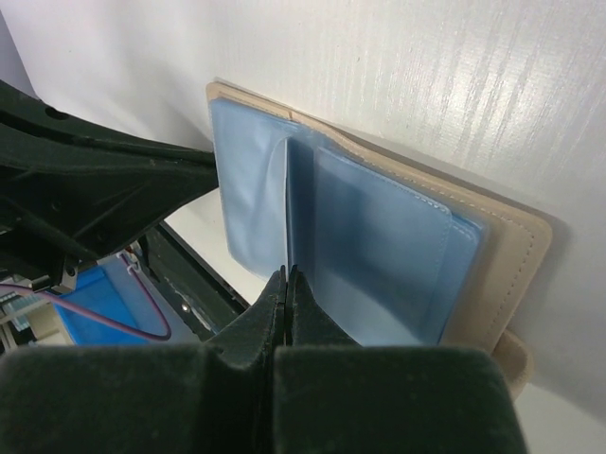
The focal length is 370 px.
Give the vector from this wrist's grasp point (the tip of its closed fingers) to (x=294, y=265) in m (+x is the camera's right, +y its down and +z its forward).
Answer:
(0.001, -0.004, 0.008)

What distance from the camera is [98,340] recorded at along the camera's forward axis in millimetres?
730

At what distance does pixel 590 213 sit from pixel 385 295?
0.072 meters

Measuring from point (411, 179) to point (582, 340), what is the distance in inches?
2.58

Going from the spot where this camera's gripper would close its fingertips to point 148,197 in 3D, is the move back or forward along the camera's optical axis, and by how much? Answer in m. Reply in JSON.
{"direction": "forward", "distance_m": 0.048}

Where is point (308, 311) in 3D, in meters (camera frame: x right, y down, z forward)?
(0.001, 0.022, 0.099)

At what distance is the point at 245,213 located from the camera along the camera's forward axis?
0.193m

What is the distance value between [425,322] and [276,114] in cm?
10.0

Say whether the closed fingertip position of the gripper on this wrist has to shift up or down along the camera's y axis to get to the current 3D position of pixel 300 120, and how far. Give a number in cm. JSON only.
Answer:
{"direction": "up", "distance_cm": 6.2}

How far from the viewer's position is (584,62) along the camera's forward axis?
0.076 metres

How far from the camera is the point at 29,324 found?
240.8 cm

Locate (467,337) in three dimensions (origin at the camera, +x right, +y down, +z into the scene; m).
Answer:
(0.055, 0.037, 0.125)

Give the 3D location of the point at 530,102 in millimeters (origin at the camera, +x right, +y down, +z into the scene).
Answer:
(53, -30, 86)

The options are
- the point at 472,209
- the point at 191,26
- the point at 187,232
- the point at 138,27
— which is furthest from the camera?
the point at 187,232

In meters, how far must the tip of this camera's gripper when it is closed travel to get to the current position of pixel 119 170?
0.098

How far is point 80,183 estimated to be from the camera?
17.7cm

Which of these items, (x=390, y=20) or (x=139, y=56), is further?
(x=139, y=56)

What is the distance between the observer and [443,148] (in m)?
0.108

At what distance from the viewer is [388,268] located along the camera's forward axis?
0.439 feet

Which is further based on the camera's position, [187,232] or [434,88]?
[187,232]

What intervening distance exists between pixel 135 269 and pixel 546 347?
533 millimetres

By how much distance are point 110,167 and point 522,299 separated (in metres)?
0.174

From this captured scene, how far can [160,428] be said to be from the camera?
0.030 metres

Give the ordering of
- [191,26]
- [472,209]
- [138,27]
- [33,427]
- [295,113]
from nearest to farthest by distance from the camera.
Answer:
1. [33,427]
2. [472,209]
3. [295,113]
4. [191,26]
5. [138,27]

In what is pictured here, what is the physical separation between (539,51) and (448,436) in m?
0.086

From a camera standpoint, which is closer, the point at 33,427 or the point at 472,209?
the point at 33,427

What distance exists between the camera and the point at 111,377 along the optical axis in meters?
0.032
